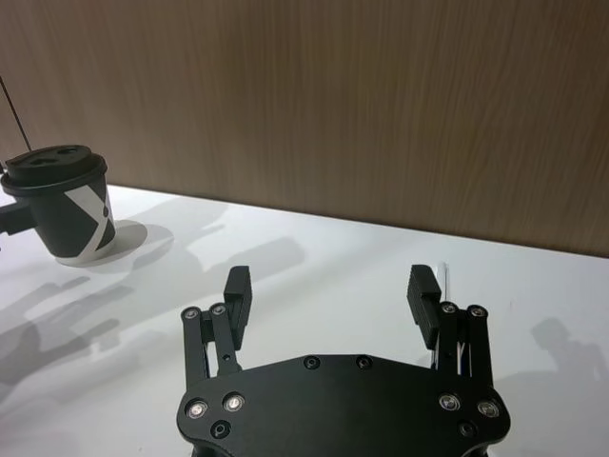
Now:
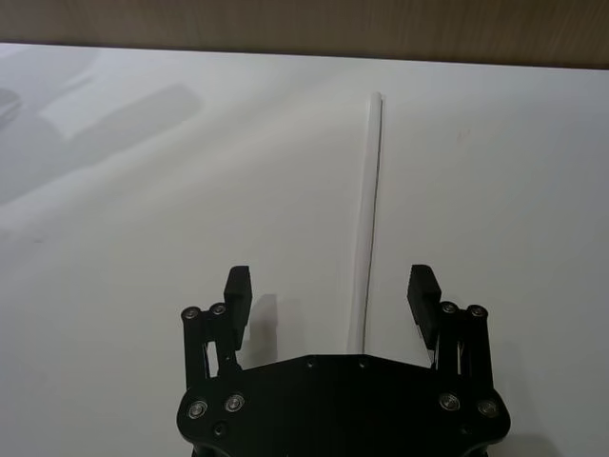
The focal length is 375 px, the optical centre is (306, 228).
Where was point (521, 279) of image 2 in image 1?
[572, 434]
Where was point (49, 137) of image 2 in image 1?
[192, 267]
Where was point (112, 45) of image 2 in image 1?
[239, 202]
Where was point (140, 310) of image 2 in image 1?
hidden
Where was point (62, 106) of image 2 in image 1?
[201, 244]
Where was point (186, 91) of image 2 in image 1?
[293, 243]
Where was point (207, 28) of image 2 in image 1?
[313, 199]
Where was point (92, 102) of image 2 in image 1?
[223, 243]
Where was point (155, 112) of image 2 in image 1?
[269, 257]
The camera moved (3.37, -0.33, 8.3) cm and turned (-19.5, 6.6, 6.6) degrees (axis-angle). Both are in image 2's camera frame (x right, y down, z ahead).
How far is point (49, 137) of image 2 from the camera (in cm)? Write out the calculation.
Same point in image 1: (192, 267)
Lens distortion: small
Without the rotation = (192, 267) rotated by (19.5, -6.6, -6.6) degrees = (138, 153)
Disparity in x = 138 - 49 = 89 px
Pixels from centre = 138 - 306 = -168 px
Depth = (focal length * move right - pixels from centre * move ahead) / disparity = (375 * 3.37 - (-168) * 8.3) / 89 = (1263.75 - (-1394.4)) / 89 = 2658.15 / 89 = 29.9 cm
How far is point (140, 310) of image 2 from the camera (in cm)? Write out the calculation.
Same point in image 1: hidden, so can't triangulate
Depth ~ 19.3 cm
